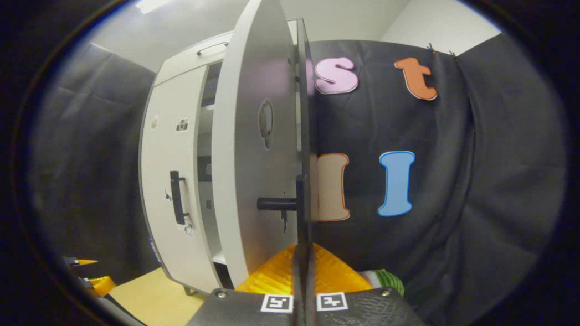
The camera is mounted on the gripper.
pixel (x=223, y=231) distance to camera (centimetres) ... 9
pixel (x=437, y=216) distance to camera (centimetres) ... 56
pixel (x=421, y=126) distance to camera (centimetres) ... 58
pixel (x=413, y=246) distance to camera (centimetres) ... 60
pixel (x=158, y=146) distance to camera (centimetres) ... 35
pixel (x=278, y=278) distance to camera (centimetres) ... 8
